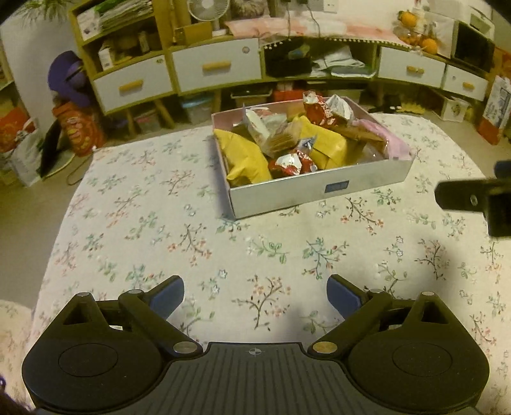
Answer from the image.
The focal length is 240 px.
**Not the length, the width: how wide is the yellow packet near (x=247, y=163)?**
Maybe 1.7 inches.

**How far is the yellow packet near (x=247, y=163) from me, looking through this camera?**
Depth: 10.2 inches.

